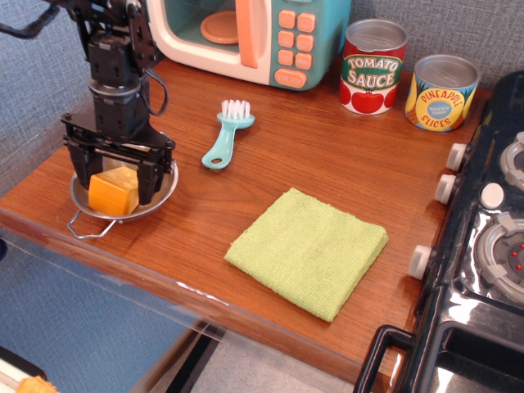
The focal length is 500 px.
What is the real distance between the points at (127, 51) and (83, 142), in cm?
10.2
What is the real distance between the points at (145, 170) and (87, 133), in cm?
6.6
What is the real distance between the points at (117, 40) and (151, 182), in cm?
12.0
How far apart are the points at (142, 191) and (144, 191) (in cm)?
0.3
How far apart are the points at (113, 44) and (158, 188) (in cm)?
14.2
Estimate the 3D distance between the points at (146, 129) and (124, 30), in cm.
8.3
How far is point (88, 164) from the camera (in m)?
0.446
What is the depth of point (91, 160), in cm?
45.0
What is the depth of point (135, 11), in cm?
34.8
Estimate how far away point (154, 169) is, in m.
0.421
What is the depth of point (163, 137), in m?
0.424
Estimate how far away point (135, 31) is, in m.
0.357
